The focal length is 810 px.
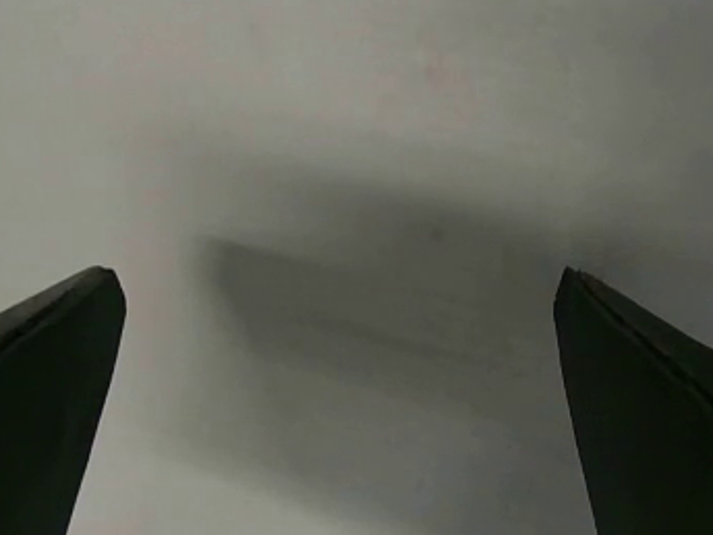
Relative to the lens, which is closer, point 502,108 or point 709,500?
point 709,500

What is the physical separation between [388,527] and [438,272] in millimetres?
67

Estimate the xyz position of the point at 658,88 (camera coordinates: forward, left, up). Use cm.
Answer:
(13.1, -5.0, 3.0)

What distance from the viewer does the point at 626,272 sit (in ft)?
0.480

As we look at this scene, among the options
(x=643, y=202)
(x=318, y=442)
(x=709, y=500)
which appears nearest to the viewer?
(x=709, y=500)

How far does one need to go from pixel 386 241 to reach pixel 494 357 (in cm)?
3.2

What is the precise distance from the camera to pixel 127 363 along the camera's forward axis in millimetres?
198

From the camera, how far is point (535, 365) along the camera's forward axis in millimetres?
161

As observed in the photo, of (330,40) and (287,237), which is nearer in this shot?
(330,40)

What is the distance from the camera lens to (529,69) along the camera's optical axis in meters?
0.137

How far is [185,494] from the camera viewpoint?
0.690 ft

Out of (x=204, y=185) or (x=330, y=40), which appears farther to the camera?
(x=204, y=185)

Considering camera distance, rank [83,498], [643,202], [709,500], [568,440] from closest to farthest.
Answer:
[709,500], [643,202], [568,440], [83,498]

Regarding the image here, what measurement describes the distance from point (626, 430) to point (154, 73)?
111 mm

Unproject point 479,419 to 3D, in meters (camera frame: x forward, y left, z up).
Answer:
(0.170, -0.026, -0.031)

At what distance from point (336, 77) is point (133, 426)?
0.352 feet

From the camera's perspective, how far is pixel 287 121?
0.156 meters

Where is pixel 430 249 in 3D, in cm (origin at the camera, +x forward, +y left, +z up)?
(15.8, -1.4, 0.4)

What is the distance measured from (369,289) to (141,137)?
0.188 feet

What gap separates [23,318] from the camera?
115mm

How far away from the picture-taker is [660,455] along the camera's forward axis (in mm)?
101

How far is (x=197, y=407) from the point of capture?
0.643 ft
